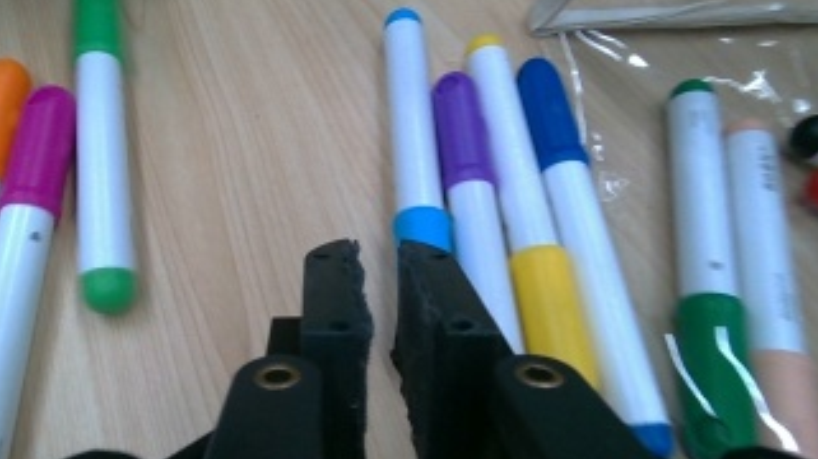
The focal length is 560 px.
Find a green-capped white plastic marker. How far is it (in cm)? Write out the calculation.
Position in the image: (103, 200)
Endpoints: (78, 141), (126, 139)
Apparent span = √((126 − 78)² + (141 − 139)²) = 48 px
Real span ≈ 1.4 cm
Depth = focal length × real span ÷ apparent span = 560 × 1.4 ÷ 48 = 16.3 cm
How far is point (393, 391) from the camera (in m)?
0.152
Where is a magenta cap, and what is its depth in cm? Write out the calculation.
Position in the image: (44, 144)
Endpoints: (14, 144), (73, 157)
Apparent span = √((73 − 14)² + (157 − 144)²) = 60 px
Real span ≈ 1.7 cm
Depth = focal length × real span ÷ apparent span = 560 × 1.7 ÷ 60 = 15.9 cm
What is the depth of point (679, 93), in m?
0.197
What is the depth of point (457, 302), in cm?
8.2
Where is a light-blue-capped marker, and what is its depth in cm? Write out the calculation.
Position in the image: (424, 220)
Endpoints: (391, 131), (435, 129)
Apparent span = √((435 − 391)² + (131 − 129)²) = 44 px
Real span ≈ 1.4 cm
Depth = focal length × real span ÷ apparent span = 560 × 1.4 ÷ 44 = 17.8 cm
